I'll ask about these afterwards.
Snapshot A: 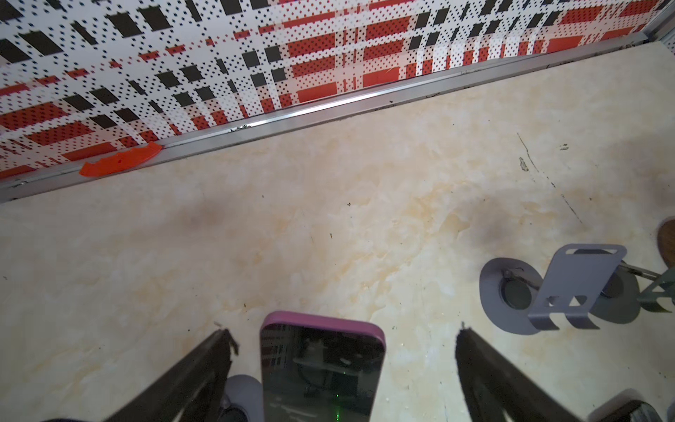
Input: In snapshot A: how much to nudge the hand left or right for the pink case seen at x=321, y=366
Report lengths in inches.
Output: left by 0.4 inches
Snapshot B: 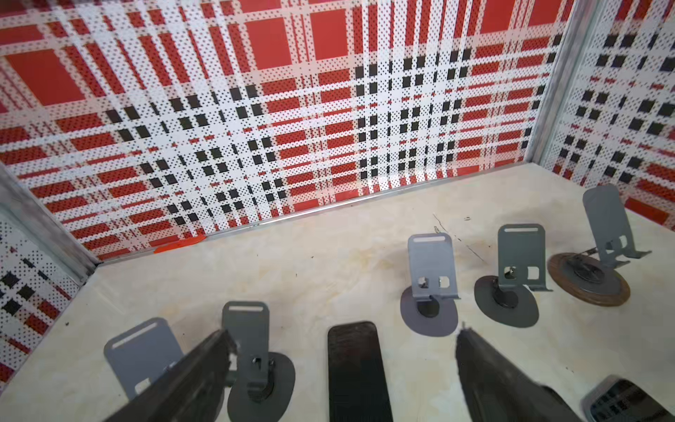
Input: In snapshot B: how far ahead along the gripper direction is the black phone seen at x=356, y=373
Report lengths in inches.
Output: 4.9 inches
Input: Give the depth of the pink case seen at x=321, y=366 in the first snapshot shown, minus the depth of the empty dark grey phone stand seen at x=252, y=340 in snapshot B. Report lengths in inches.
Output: -4.8 inches
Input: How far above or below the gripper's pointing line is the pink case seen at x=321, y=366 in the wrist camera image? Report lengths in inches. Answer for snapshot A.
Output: down by 2.0 inches
